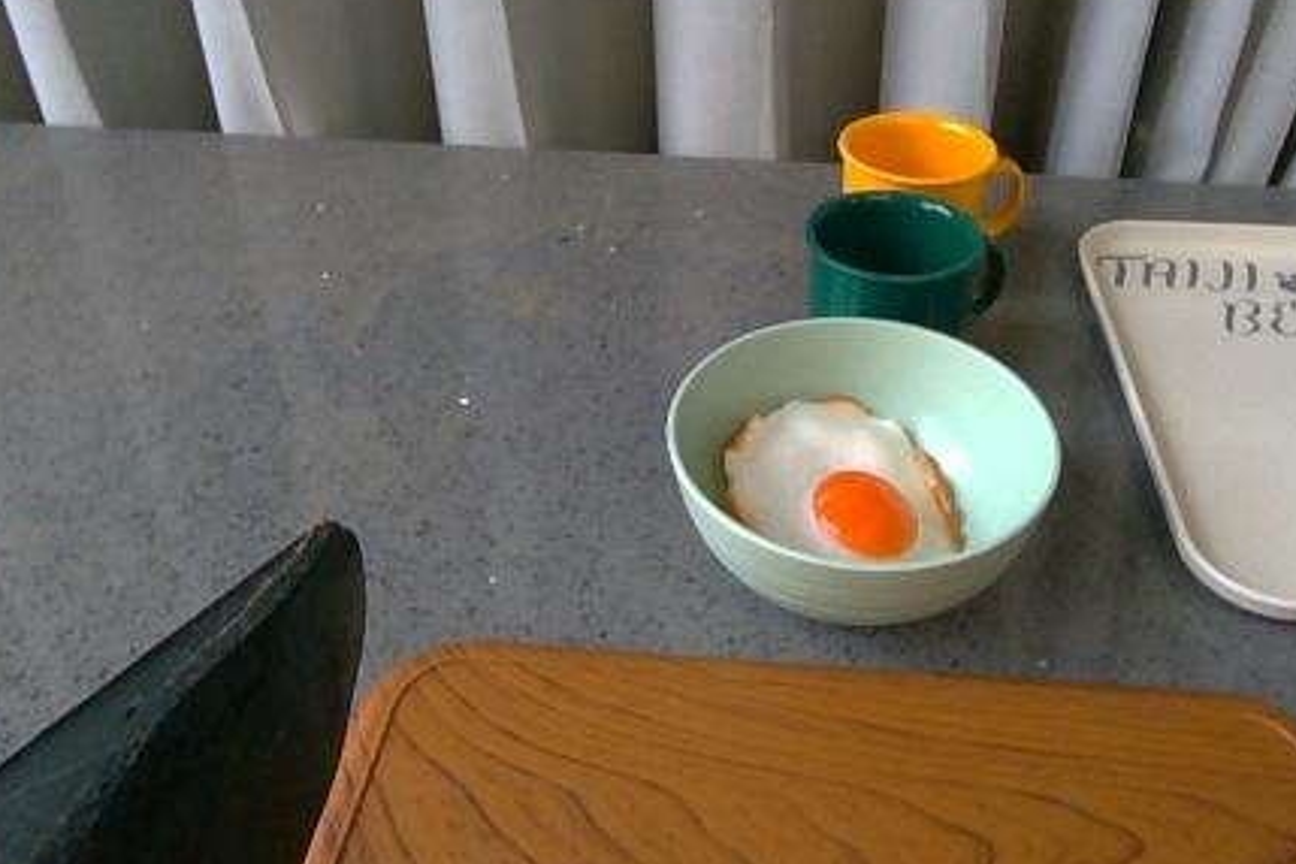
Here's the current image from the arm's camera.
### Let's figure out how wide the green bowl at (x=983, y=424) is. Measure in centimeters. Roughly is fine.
12 cm.

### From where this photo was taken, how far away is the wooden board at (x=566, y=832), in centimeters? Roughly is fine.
32 cm.

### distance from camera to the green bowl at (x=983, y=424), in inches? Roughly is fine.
17 in.

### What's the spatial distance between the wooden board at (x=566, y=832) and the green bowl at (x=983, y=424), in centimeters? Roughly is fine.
20 cm.

